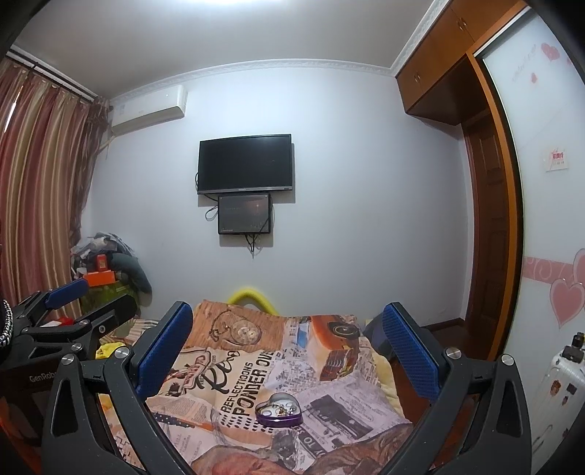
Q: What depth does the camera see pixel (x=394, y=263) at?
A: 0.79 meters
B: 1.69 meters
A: B
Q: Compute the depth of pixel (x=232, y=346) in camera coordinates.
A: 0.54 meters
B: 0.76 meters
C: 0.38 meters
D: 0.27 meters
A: B
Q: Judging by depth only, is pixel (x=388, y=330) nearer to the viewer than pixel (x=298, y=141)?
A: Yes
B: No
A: A
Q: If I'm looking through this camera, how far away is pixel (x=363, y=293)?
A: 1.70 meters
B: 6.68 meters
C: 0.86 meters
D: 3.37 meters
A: A
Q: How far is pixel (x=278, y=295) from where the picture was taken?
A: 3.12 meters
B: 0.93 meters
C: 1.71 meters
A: C
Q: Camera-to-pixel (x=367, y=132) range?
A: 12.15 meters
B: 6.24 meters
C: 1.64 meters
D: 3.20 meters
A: C
